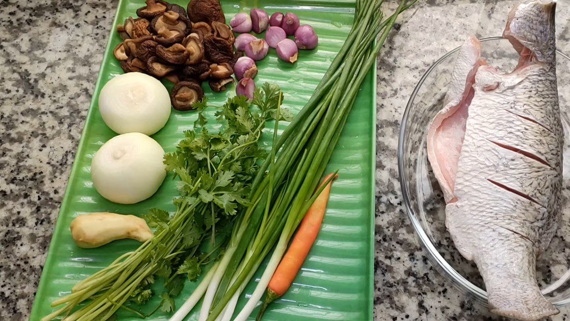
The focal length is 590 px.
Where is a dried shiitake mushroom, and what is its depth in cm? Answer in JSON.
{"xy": [170, 23], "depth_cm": 62.6}
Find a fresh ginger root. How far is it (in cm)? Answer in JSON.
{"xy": [108, 229], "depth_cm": 53.7}
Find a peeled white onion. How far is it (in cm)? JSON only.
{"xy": [128, 168], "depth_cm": 54.8}
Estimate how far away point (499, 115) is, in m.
0.544
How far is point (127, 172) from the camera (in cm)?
54.7
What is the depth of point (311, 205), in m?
0.547
